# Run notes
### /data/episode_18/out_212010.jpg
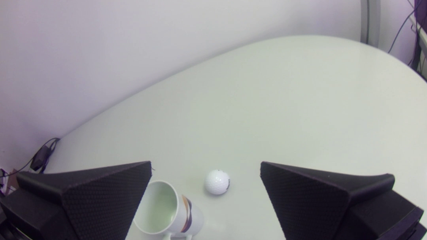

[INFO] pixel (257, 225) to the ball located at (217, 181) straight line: 98 mm
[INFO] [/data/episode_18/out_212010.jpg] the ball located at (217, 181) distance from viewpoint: 281 mm
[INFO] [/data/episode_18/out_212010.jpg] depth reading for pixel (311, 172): 68 mm
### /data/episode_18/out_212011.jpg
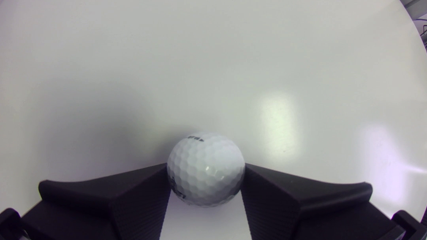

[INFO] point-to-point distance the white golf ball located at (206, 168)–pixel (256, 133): 45 mm
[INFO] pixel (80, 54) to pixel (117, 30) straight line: 42 mm
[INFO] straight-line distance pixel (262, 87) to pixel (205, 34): 60 mm
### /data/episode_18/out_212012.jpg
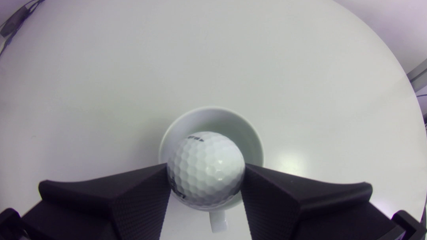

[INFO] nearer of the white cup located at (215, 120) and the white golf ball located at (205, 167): the white golf ball
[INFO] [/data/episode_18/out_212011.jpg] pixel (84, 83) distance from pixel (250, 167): 149 mm
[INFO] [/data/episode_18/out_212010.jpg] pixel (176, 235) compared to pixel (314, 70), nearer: pixel (176, 235)
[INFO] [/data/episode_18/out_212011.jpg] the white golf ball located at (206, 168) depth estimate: 110 mm
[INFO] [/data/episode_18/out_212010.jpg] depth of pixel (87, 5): 384 mm
